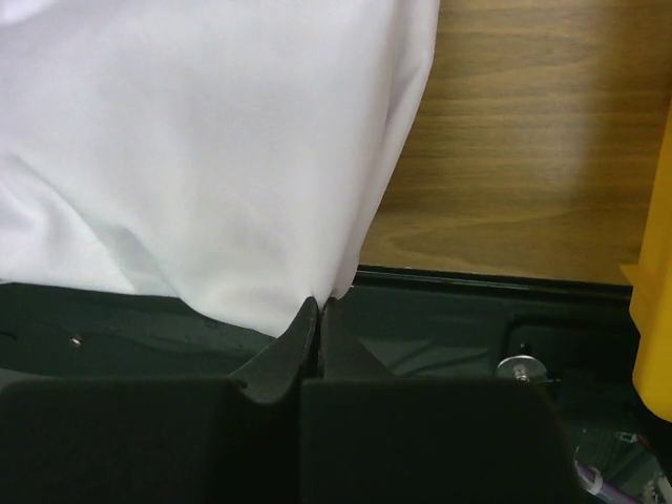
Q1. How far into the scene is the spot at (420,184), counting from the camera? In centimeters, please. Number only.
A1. 21.7

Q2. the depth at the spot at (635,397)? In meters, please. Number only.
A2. 0.231

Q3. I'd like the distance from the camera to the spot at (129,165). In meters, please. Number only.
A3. 0.166

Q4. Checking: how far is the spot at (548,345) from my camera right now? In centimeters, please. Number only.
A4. 23.4

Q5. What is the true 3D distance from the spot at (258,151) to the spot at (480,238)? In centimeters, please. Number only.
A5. 13.0

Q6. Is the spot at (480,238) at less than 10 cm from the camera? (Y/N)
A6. N

